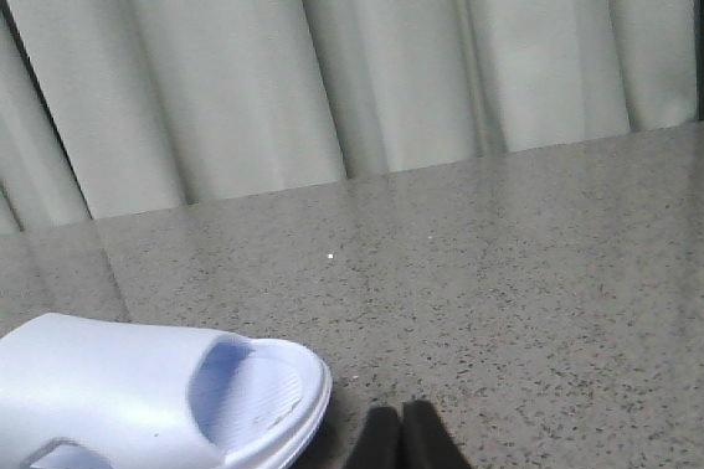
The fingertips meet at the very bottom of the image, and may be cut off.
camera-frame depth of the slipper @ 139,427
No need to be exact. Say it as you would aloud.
twenty-two centimetres
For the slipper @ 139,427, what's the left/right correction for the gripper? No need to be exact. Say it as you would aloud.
left by nine centimetres
